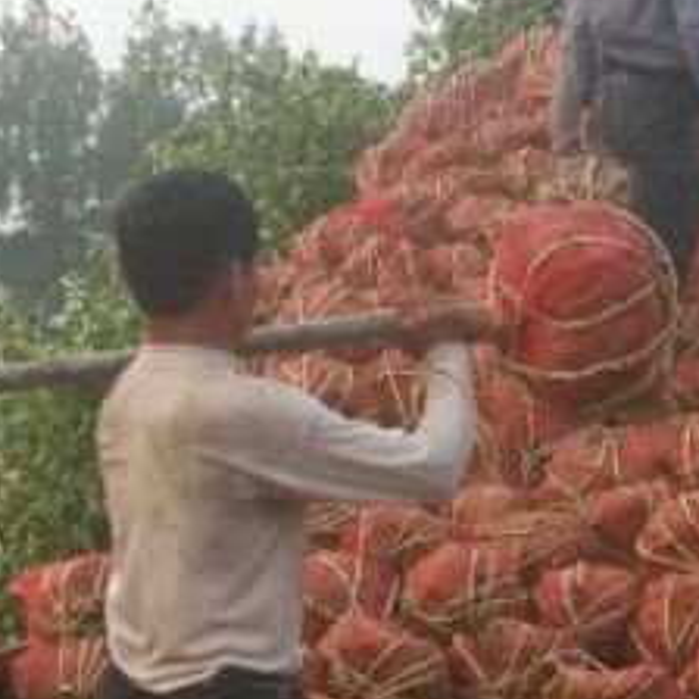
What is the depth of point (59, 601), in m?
5.496
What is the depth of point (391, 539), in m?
5.613
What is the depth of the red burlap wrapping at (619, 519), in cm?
557.4
